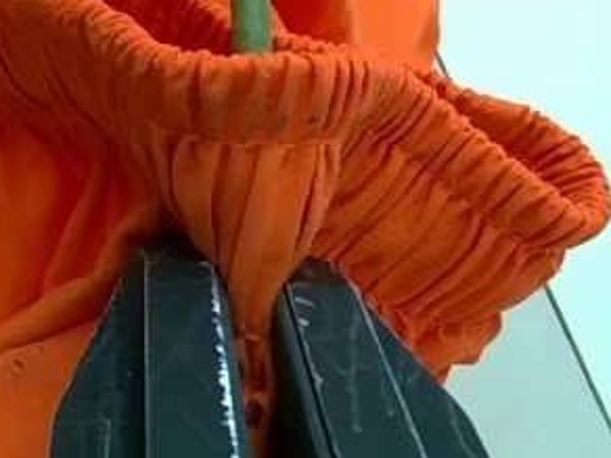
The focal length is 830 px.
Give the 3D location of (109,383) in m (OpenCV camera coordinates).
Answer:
(-0.016, 0.013, 0.066)

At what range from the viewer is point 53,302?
9.9cm

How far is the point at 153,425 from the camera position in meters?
0.062

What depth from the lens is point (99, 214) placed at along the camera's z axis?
0.111 metres

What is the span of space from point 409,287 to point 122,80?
0.050 metres

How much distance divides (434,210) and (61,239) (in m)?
0.051

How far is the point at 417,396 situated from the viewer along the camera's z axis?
0.233 ft

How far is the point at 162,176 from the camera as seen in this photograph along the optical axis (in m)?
0.082

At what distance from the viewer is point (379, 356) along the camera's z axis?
0.240ft

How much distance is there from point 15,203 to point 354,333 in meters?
0.066

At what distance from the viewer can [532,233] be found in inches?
4.34

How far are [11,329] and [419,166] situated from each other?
2.12 inches

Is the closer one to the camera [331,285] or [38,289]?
[331,285]

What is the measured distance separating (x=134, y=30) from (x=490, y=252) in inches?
2.23

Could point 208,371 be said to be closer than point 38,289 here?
Yes

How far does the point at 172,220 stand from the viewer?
88 millimetres

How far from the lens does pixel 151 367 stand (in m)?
0.067

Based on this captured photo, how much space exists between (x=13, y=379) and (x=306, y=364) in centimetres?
4.0

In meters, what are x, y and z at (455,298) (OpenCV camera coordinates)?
(0.019, 0.009, 0.116)

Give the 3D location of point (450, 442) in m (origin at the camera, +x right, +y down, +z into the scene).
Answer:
(0.011, 0.017, 0.068)
